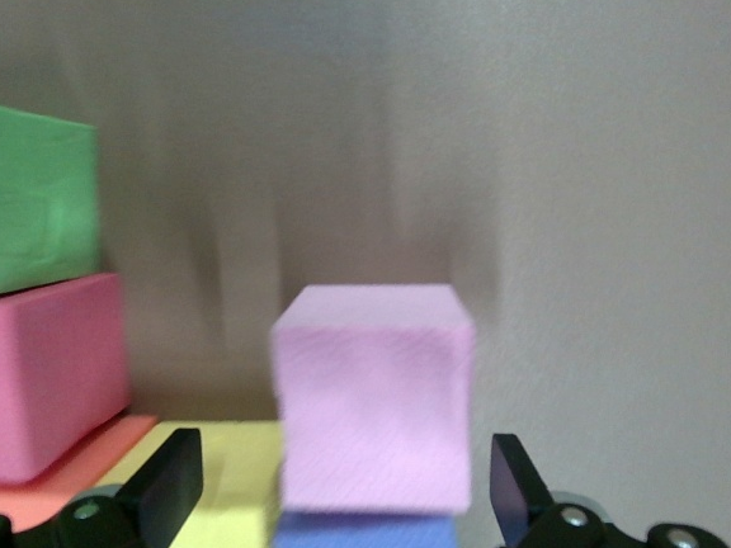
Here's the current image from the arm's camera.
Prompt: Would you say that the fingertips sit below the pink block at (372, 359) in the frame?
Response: yes

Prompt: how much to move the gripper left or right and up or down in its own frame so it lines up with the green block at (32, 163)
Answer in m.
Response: left by 0.108, then up by 0.099

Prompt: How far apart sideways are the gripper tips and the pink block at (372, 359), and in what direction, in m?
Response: right by 0.009

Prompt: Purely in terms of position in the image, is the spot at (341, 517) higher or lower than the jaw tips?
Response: lower

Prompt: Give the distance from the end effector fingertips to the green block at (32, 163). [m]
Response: 0.147

